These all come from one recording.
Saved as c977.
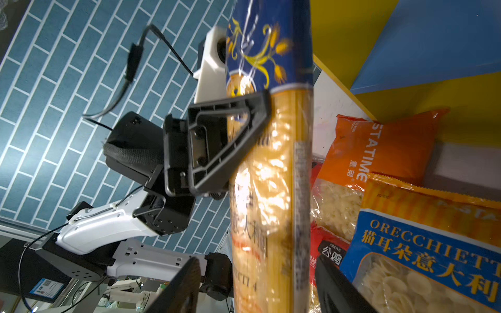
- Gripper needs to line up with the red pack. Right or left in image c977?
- right
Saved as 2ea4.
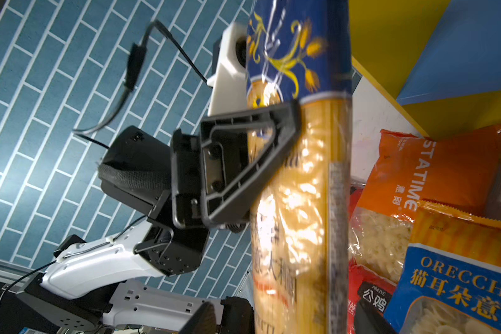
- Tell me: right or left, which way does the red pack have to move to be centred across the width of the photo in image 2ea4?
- left
